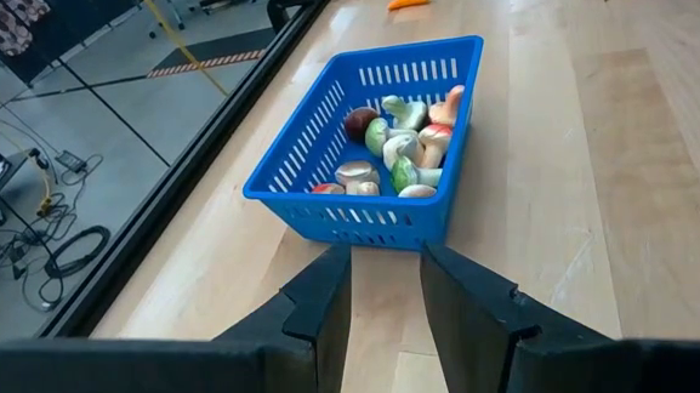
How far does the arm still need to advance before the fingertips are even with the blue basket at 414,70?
Something like 0.204 m.
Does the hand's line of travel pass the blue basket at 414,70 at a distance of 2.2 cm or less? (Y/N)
N
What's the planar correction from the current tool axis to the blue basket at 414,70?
It's 0.033 m right and 0.043 m up.
